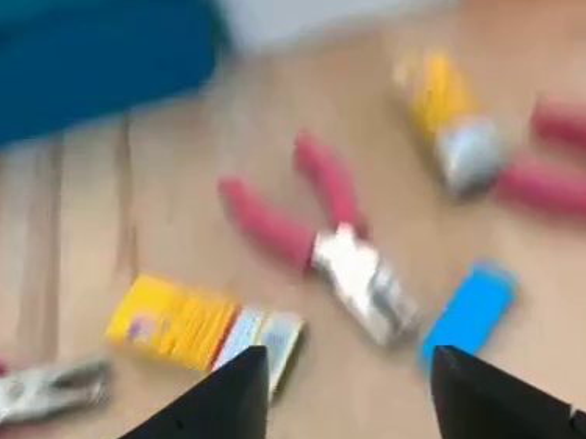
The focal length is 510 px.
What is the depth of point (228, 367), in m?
0.092
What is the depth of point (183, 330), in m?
0.246
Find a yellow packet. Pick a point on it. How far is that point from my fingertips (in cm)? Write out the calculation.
Where the fingertips would meet: at (350, 364), depth ≈ 10.9 cm
Yellow packet: at (185, 325), depth ≈ 24.7 cm
Forward = object depth − fingertip depth = 24.7 − 10.9 = 13.8 cm
Right of the fingertips ≈ -6.7 cm
Down from the fingertips ≈ 0.5 cm
Total distance = √(forward² + right² + down²) = √(13.8² + (-6.7)² + 0.5²) = 15.3 cm
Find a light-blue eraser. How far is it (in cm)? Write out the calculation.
Pixel: (483, 294)
Edges: (445, 307), (488, 336)
Size in pixels = √((488 − 445)² + (336 − 307)²) = 52 px
True size ≈ 2.2 cm
Depth = focal length × true size / size in pixels = 510 × 2.2 / 52 = 21.6 cm
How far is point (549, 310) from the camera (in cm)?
23.3
